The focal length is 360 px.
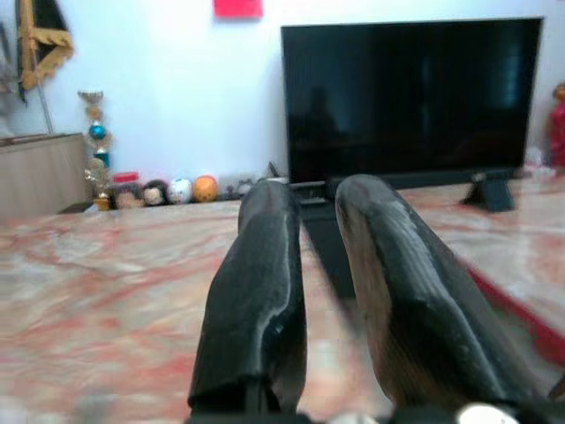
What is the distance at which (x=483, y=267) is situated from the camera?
467 mm

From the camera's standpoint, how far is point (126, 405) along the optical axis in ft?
0.920

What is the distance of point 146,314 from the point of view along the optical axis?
41.2cm

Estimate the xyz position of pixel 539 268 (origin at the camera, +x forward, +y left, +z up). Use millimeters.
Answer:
(457, -334, -75)

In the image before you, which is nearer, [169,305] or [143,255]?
[169,305]

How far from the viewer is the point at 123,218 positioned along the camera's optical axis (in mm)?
840

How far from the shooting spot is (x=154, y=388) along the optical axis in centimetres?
29.7

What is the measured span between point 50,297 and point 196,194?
103.6cm

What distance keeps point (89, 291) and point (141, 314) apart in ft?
0.387

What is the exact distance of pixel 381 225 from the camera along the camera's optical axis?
0.069 m

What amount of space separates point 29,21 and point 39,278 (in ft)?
4.072

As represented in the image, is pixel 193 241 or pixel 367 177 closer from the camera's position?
pixel 367 177

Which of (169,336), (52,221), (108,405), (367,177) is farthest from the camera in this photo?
(52,221)

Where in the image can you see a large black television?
[410, 98]

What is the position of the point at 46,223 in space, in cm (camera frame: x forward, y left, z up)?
(82.8, 55.3, -3.2)

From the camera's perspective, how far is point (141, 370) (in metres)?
0.319

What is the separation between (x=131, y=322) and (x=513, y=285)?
0.444 meters

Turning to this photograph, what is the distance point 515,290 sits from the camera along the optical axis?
0.408m
